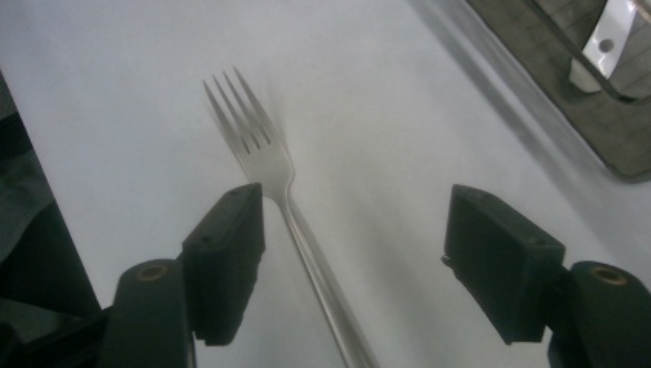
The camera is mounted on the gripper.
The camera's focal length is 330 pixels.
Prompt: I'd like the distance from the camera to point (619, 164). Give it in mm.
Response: The camera is 149mm from point (619, 164).

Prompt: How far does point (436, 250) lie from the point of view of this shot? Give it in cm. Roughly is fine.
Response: Looks like 16cm.

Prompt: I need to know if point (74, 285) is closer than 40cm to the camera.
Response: yes

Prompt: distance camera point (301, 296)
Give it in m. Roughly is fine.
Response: It's about 0.16m away.

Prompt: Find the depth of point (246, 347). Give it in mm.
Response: The depth is 155mm.

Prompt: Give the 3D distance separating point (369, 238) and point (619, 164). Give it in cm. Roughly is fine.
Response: It comes to 12cm.

